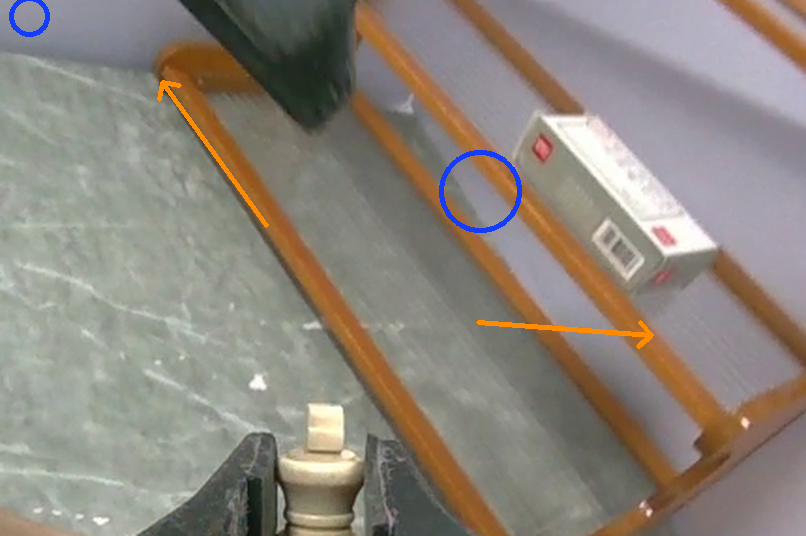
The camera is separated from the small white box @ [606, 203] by 17.3 inches.
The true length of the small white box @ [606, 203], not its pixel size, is 5.1 inches.
